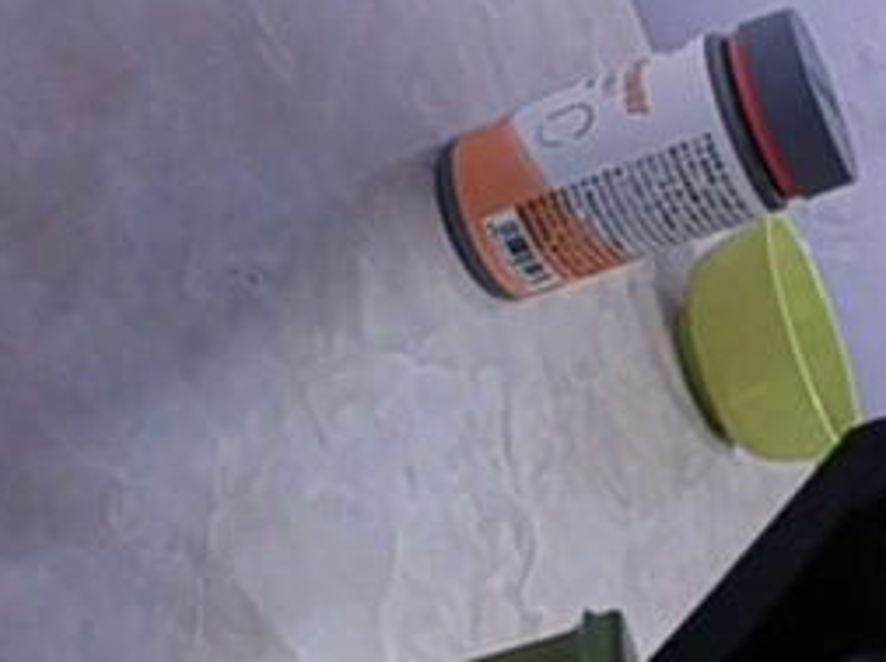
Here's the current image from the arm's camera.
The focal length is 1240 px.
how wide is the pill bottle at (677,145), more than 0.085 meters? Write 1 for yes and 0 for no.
0
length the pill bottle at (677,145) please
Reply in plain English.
That's around 0.110 meters.
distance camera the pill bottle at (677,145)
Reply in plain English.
Around 0.309 meters.
